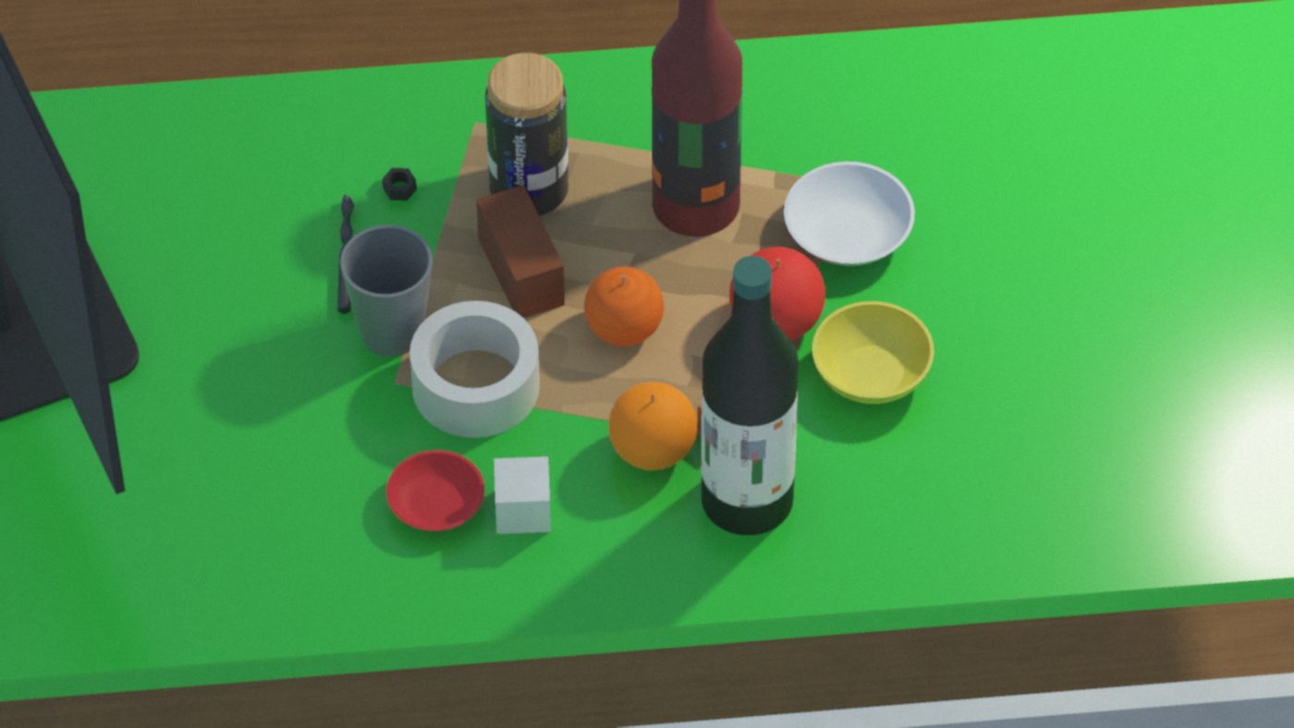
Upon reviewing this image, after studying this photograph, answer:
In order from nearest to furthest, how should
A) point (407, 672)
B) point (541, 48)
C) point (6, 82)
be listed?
point (6, 82)
point (407, 672)
point (541, 48)

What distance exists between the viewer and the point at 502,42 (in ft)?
17.099

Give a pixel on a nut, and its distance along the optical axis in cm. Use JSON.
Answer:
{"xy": [399, 176], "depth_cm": 413.7}

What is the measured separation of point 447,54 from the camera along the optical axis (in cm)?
520.3

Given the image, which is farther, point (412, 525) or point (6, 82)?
point (412, 525)

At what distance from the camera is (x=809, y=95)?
4.199 metres

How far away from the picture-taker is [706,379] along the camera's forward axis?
378.5 centimetres

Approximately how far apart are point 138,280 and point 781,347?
62.7 centimetres

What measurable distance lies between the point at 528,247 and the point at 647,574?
31.7 cm

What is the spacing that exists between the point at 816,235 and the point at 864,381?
160mm

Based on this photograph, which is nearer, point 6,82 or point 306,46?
point 6,82

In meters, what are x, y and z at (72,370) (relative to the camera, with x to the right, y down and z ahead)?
(-0.454, 0.005, 3.790)

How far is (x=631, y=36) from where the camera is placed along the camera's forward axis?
17.115 feet

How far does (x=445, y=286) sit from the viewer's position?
4.072m

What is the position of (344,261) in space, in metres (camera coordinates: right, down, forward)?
(-0.250, -0.084, 3.967)

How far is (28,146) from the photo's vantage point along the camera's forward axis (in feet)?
11.825

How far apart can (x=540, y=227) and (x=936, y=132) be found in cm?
37.7

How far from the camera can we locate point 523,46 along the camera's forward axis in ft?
17.088

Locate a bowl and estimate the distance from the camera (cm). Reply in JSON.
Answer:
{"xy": [872, 352], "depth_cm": 402.4}
